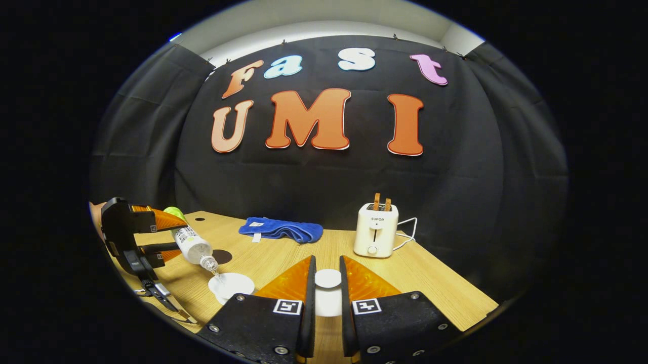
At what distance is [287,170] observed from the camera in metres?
0.66

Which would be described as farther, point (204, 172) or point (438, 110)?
point (204, 172)

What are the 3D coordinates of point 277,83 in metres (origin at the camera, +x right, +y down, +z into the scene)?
(-0.242, -0.584, 0.635)

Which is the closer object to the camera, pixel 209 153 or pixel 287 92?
pixel 287 92

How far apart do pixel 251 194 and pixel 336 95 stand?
2.073ft

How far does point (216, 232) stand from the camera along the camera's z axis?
1.767 ft

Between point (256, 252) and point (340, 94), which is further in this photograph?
point (340, 94)

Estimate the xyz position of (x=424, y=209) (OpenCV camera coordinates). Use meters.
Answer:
(0.408, 0.110, 0.572)

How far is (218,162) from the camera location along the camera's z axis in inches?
27.43

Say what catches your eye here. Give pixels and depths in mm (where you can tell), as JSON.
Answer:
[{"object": "table", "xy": [430, 283], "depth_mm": 252}, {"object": "water bottle", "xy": [192, 247]}, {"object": "white teacup lid", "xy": [327, 279]}]

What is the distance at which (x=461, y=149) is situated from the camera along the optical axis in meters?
0.48

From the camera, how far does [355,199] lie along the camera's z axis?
0.64 meters

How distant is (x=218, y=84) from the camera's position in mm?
702

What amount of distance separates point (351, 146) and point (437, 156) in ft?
1.16

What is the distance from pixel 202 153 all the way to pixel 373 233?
3.095 feet

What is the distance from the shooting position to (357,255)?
18.03 inches

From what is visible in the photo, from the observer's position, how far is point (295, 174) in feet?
2.16

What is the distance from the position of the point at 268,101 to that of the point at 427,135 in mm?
719
